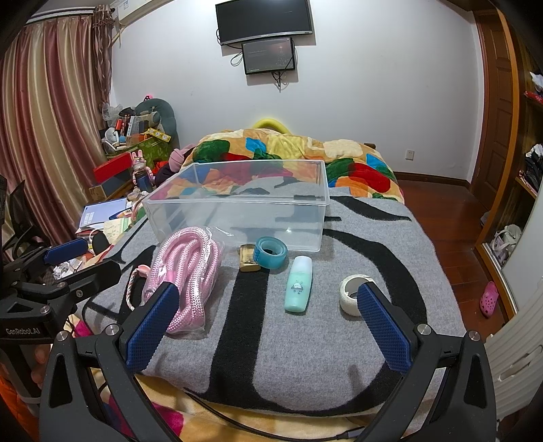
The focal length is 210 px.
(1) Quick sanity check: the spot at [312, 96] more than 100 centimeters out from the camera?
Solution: Yes
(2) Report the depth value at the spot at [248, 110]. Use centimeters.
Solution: 160.9 centimeters
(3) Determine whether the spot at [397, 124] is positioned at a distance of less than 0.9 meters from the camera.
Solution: No
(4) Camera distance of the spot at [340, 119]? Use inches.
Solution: 60.8 inches
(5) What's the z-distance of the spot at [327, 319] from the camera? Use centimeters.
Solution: 18.0 centimeters
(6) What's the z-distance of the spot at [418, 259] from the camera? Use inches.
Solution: 8.9 inches
